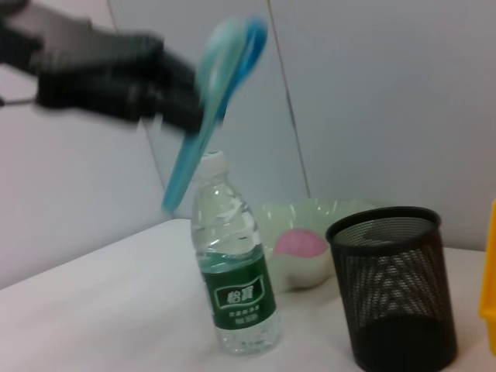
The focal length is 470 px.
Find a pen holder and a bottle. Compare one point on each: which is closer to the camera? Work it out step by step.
Pen holder: pixel (388, 256), depth ≈ 31.4 cm
Bottle: pixel (225, 230), depth ≈ 38.7 cm
Comparison: 31.4 < 38.7
Answer: pen holder
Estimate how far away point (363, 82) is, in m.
0.554
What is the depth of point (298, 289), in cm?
51.4
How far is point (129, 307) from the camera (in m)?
0.581
